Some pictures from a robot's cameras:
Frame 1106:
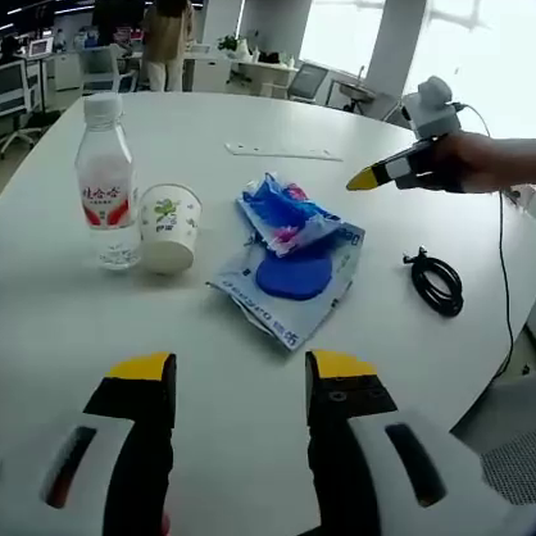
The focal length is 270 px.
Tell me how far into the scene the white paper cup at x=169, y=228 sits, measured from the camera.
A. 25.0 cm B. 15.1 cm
A
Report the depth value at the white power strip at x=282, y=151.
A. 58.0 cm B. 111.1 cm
A
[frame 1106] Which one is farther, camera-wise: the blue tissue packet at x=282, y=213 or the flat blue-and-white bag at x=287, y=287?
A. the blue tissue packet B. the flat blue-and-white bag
A
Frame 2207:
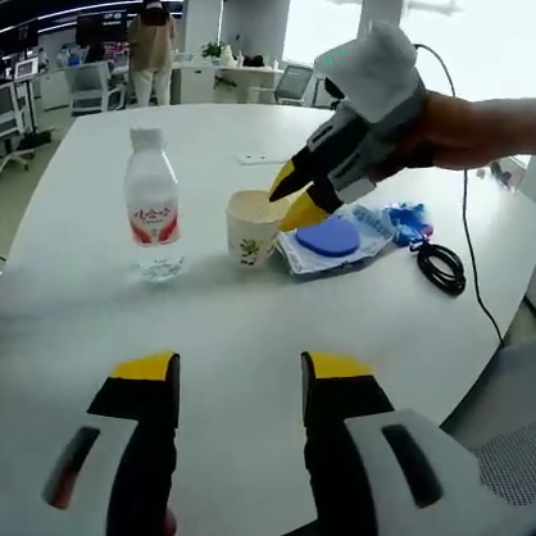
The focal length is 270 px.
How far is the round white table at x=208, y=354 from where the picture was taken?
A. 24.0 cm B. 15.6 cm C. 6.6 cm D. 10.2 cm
A
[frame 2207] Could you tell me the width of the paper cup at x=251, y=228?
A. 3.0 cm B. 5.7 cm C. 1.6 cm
B
